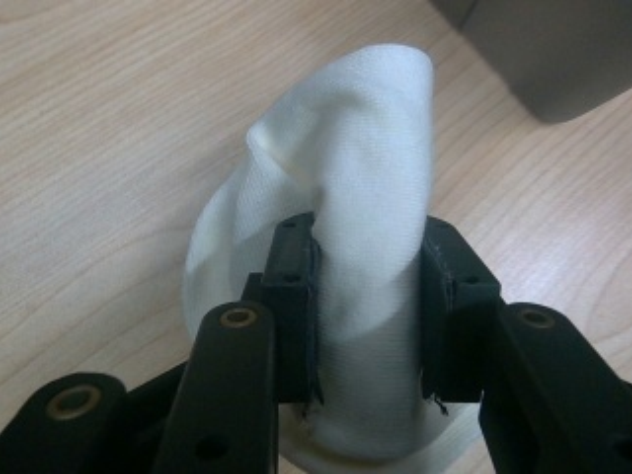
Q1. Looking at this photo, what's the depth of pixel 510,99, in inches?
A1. Close to 6.7in.

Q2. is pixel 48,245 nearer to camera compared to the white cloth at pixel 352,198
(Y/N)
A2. N

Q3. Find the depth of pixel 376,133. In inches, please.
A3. About 3.5in from the camera.

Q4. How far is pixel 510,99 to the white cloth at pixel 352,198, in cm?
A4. Close to 11.6cm.

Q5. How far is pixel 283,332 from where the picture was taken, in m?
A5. That's 0.077m.

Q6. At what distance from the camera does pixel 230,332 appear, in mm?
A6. Depth: 69mm.

